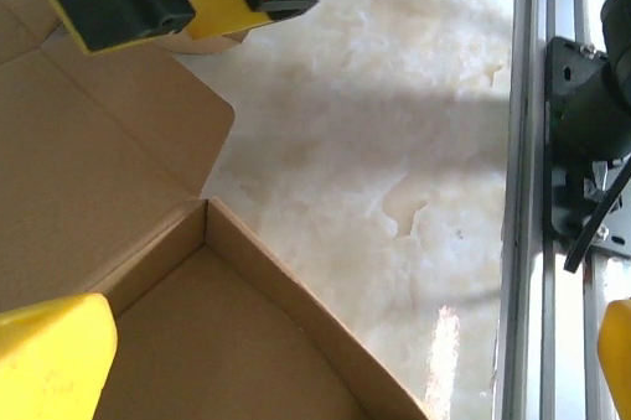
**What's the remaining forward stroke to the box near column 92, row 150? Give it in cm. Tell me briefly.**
Still 15.9 cm.

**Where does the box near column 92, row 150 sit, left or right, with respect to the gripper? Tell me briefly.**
Confirmed: left.

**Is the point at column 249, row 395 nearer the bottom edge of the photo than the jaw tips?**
Yes.

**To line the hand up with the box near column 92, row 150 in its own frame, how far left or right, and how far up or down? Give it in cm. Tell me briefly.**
You'd move 14.0 cm to the left and 4.3 cm down.

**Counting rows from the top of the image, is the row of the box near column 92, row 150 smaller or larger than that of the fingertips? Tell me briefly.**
The row number is smaller for the box near column 92, row 150.

